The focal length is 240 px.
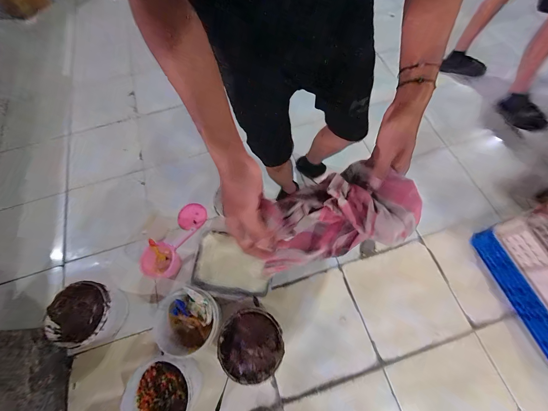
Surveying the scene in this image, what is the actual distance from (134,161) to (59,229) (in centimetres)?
48.0

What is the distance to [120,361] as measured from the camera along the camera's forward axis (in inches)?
39.13

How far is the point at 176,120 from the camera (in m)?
1.494

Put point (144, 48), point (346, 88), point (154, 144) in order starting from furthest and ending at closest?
point (144, 48) → point (154, 144) → point (346, 88)

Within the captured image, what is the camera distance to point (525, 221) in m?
0.836

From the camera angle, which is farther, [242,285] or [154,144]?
[154,144]

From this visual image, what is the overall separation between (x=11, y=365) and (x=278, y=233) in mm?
1081

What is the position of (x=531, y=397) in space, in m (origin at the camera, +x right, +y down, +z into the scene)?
(0.963, 0.718, 0.902)

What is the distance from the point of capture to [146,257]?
1012mm

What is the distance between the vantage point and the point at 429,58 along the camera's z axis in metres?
0.331

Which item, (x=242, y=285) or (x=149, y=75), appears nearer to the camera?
(x=242, y=285)

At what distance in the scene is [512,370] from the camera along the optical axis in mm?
928

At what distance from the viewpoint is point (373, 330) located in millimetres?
987

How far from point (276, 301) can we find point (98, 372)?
0.759 meters

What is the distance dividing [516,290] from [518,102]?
3.837 ft

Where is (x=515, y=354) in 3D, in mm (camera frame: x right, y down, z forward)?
(934, 578, 934)

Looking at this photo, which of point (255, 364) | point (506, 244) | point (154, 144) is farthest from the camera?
point (154, 144)

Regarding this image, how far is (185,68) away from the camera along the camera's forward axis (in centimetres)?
34.7

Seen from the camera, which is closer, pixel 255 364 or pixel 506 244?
pixel 255 364

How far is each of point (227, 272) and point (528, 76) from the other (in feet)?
5.466

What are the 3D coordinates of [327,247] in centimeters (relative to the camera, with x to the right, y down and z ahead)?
(9.4, 7.4, 42.9)

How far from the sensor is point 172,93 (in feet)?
5.070

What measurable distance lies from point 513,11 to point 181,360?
2.661m
